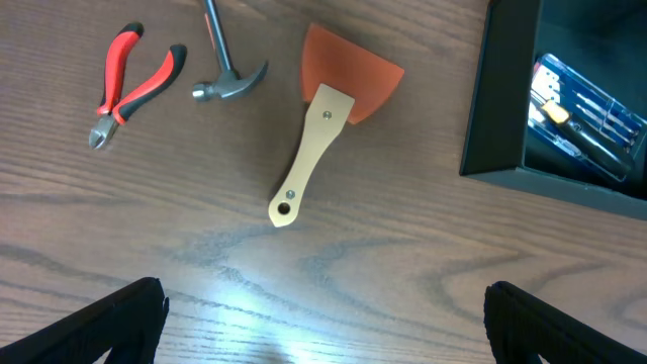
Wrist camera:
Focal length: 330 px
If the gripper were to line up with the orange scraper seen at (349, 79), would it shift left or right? Right, that's it.
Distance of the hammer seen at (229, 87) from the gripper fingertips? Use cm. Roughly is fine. Something like 23 centimeters.
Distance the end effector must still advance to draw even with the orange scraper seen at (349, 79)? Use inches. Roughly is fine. 9 inches forward.
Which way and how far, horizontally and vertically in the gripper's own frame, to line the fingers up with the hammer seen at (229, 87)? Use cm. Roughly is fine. Move 8 centimeters left and 2 centimeters up.
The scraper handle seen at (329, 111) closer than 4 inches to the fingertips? no
